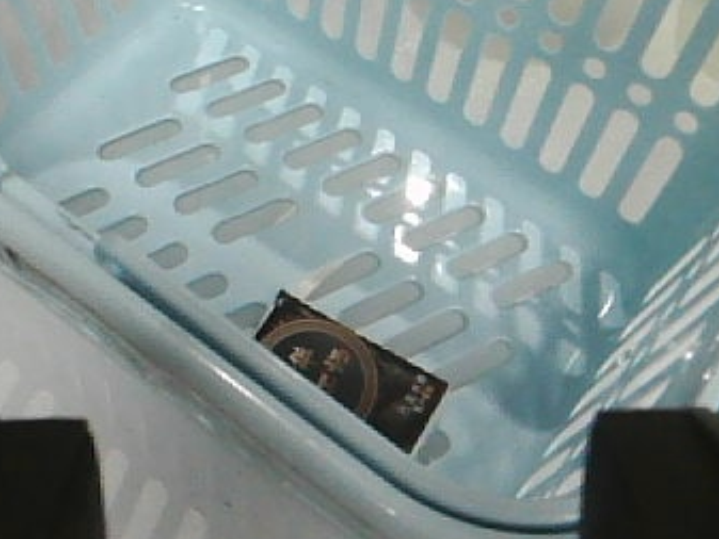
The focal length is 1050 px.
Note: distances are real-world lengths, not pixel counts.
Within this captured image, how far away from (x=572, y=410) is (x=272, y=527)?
12.4cm

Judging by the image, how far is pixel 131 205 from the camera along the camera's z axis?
440mm

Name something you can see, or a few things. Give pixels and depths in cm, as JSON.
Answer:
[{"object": "tissue", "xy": [350, 365], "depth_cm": 38.8}]

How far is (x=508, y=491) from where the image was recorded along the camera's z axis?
400mm

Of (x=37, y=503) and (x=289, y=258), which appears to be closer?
(x=37, y=503)

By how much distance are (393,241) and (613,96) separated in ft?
0.36

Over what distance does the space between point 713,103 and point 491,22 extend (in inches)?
3.44

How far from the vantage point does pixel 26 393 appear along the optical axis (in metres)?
0.41

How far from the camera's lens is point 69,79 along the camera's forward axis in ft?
1.49

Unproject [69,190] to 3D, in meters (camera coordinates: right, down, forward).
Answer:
(-0.123, -0.033, 0.440)

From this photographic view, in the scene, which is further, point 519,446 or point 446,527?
point 519,446

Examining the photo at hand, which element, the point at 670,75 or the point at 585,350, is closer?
the point at 670,75

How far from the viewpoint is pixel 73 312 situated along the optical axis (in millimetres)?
241

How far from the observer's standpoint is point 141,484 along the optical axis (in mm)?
398

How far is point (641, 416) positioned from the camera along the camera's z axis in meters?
0.11

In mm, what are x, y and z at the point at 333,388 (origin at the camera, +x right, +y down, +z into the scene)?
(-9, 43, 384)

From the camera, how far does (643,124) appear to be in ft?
1.28

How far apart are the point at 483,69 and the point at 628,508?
336mm
